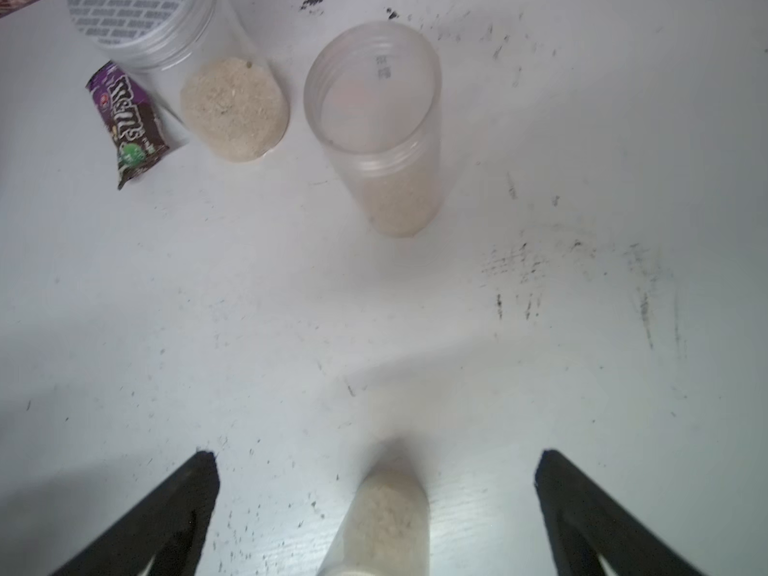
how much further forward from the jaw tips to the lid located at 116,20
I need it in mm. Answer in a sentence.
The lid located at 116,20 lies ahead of the gripper tips, along the gripper axis, by 158 millimeters.
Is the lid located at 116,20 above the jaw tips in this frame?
Yes.
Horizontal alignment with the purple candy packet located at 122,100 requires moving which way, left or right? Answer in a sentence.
Horizontally, the purple candy packet located at 122,100 is offset from the gripper to the left.
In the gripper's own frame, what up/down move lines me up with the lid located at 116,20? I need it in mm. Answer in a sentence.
The up/down move of the end effector in its own frame that lines it up with the lid located at 116,20 is 128 millimeters up.
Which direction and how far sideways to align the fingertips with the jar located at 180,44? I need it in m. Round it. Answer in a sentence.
Lining my fingers up with the jar located at 180,44 takes a sideways move of 0.11 meters left.
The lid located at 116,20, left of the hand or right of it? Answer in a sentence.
In the photo, the lid located at 116,20 is found to the left of the gripper.
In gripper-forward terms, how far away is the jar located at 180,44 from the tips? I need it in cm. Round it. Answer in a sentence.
The forward offset of the jar located at 180,44 from the gripper's fingertips along the gripper's pointing direction is 16 centimeters.
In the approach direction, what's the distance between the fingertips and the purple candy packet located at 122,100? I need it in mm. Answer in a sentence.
The remaining forward travel before the fingers are even with the purple candy packet located at 122,100 is 272 millimeters.
